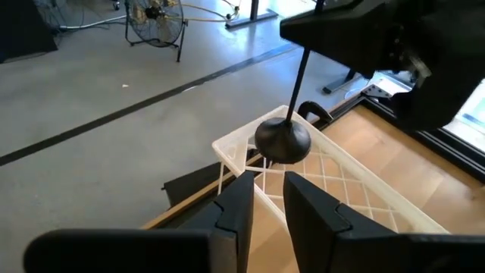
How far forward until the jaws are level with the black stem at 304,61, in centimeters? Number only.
13.4
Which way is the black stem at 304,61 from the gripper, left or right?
right
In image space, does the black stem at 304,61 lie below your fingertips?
no
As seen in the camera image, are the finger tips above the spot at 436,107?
no
